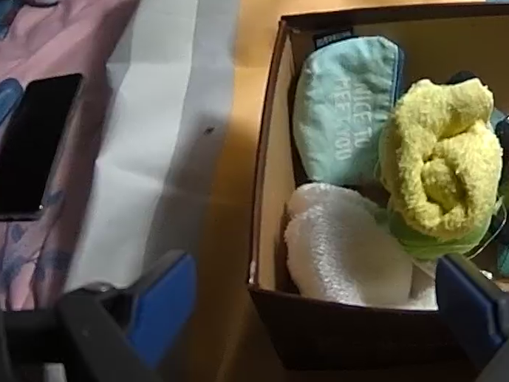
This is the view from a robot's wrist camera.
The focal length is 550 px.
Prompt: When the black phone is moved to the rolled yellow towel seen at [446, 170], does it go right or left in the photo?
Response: Right.

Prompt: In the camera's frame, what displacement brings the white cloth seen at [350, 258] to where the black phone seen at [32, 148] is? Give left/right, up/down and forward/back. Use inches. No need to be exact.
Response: Left: 11 inches, then up: 2 inches, then forward: 8 inches.

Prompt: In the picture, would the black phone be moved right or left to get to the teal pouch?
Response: Right.

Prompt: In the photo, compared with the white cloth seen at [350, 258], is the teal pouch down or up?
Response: Up.

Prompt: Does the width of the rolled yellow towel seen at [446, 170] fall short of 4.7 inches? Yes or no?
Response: Yes.

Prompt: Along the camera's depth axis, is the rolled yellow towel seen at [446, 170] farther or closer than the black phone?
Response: Closer.

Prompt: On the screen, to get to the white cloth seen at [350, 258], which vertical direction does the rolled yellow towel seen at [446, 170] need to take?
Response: Down.

